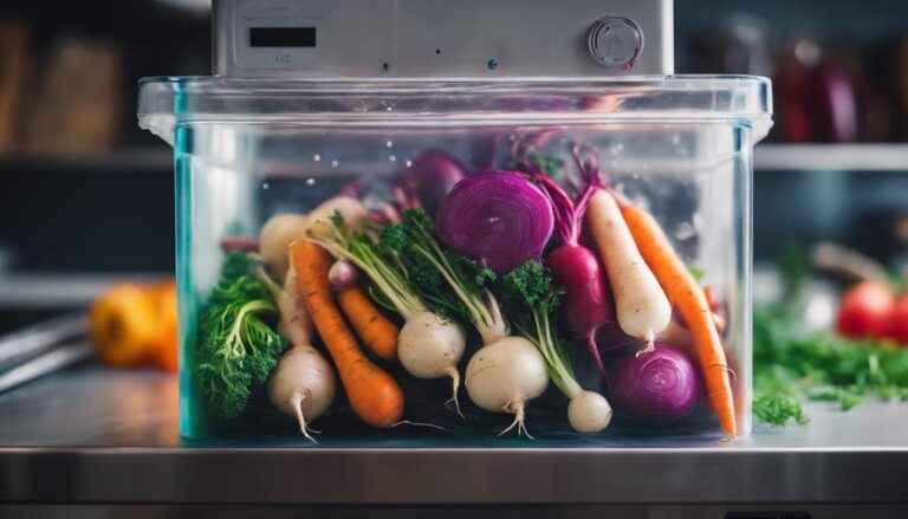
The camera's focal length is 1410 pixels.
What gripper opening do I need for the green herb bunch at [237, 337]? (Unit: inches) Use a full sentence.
The green herb bunch at [237, 337] is approximately 2.3 in in width.

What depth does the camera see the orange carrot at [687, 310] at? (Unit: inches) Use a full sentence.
The distance between the lens and the orange carrot at [687, 310] is 38.3 in.

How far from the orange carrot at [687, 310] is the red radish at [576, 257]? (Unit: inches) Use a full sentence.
Going straight from the red radish at [576, 257] to the orange carrot at [687, 310] covers 3.5 in.

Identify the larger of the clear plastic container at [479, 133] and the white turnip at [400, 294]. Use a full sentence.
Of the clear plastic container at [479, 133] and the white turnip at [400, 294], the one you would call bigger is the clear plastic container.

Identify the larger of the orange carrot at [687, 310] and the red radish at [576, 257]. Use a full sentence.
Looking at the orange carrot at [687, 310] and the red radish at [576, 257], the one that is larger in reality is the orange carrot.

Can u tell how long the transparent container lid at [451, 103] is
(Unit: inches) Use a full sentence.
Measured end to end, the transparent container lid at [451, 103] is approximately 17.1 in.

